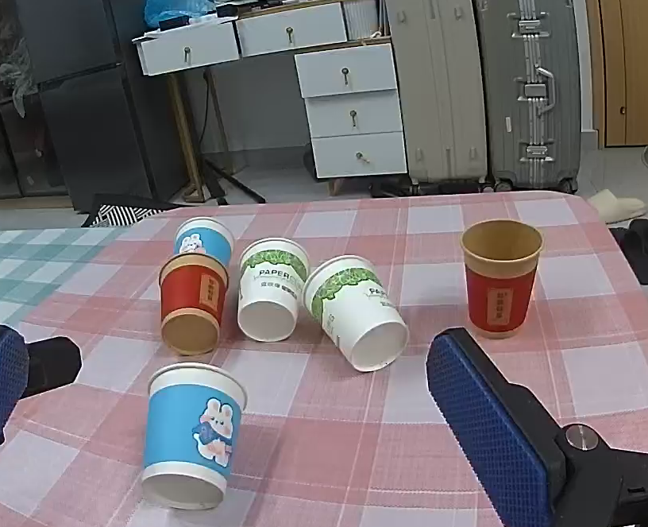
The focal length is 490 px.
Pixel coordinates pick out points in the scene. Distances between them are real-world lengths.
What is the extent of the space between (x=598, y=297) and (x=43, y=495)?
1.691 feet

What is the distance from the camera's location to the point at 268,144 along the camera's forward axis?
2.339 m

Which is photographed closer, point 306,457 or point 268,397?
point 306,457

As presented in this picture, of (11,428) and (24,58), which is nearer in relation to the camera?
(11,428)

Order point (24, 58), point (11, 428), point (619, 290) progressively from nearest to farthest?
point (11, 428), point (619, 290), point (24, 58)

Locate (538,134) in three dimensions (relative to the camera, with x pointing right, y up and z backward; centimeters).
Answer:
(75.9, 41.1, -154.1)

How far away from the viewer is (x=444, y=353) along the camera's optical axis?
0.117m

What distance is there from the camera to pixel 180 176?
2175 mm

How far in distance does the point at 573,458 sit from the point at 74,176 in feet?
7.777

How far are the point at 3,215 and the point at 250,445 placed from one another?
2.611 m

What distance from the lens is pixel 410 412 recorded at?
36.0 cm

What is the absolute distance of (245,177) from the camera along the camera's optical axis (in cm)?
230.3

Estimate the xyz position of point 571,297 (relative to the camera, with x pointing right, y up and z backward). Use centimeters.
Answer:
(24.8, -4.0, -44.2)

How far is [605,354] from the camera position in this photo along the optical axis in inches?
14.40

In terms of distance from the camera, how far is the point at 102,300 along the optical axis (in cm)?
56.1

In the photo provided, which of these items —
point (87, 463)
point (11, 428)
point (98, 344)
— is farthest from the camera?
point (98, 344)

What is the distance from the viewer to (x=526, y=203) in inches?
24.84

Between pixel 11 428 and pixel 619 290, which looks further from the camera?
pixel 619 290

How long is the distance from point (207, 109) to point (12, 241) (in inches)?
57.83

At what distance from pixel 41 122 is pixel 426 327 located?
2360 millimetres

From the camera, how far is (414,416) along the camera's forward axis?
354 mm

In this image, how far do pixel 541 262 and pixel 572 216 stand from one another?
123 millimetres

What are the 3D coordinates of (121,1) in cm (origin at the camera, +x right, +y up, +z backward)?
(-81.4, 108.1, -168.7)
